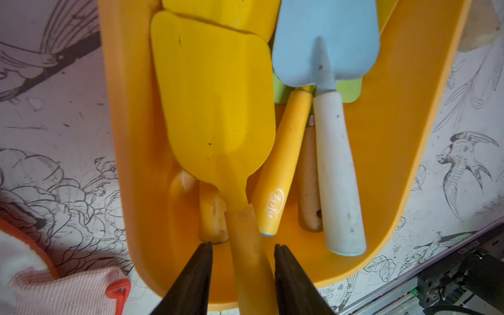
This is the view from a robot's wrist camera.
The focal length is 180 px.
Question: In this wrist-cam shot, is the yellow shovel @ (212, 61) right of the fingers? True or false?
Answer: False

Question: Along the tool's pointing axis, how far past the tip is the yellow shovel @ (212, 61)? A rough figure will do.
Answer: Roughly 46 millimeters

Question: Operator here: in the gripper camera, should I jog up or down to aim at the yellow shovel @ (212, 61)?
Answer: Up

